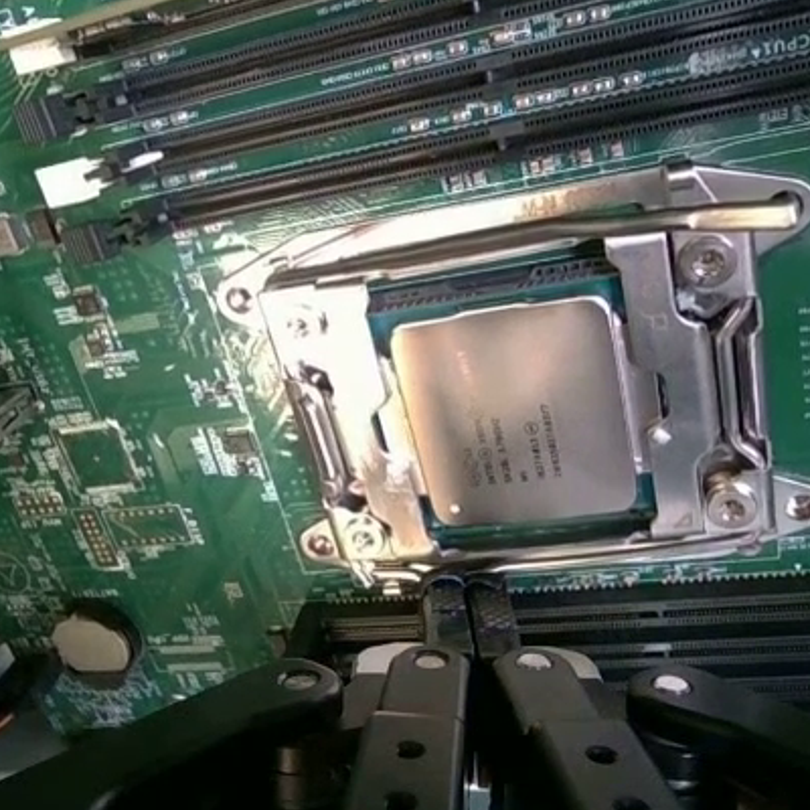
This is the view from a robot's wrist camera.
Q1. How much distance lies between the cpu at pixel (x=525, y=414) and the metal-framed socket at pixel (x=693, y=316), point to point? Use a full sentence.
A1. The distance from the cpu to the metal-framed socket is 3 cm.

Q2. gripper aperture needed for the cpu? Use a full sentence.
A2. The estimated width of the cpu is 4 cm.

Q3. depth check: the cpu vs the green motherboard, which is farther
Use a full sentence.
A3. Measured from the camera, the farther of the cpu and the green motherboard is the green motherboard.

